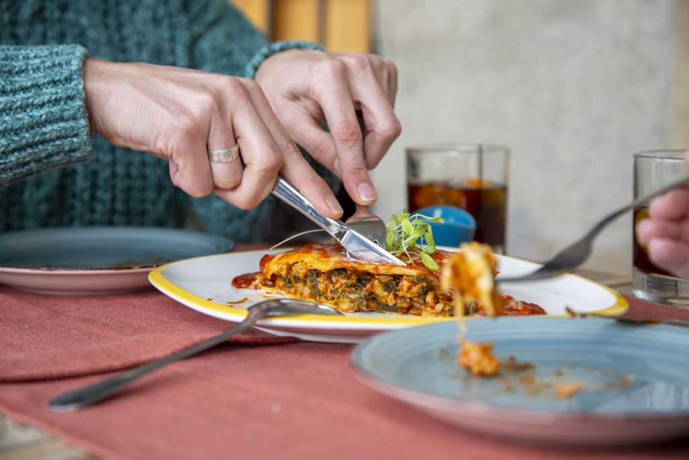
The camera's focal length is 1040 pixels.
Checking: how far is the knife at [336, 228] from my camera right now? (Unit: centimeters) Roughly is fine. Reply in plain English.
Relative to the camera, the knife at [336, 228] sits at a depth of 66 centimeters.
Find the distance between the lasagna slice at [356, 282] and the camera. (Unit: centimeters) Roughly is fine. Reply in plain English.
From where the picture was taken, the lasagna slice at [356, 282] is about 64 centimeters away.
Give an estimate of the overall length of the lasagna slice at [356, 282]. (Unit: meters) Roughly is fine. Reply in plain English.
The longest visible dimension of the lasagna slice at [356, 282] is 0.19 meters.
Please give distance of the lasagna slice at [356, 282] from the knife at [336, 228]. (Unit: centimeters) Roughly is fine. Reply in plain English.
A straight line from the lasagna slice at [356, 282] to the knife at [336, 228] would be 4 centimeters long.
